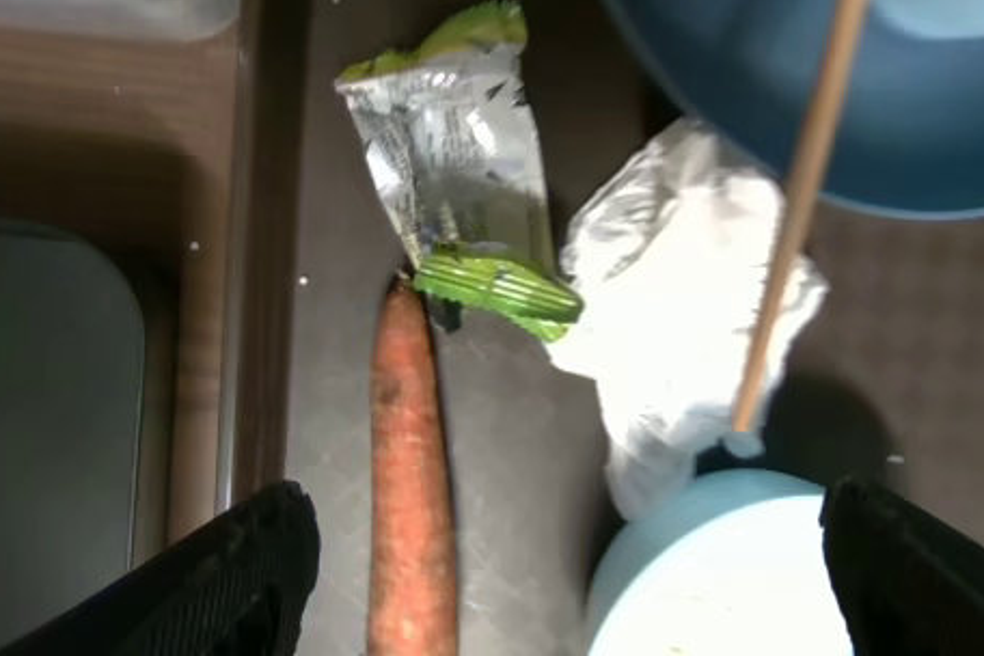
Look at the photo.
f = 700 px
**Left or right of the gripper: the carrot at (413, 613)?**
Left.

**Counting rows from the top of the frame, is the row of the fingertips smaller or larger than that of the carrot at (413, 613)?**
Smaller.

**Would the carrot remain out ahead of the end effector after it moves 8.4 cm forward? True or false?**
False.

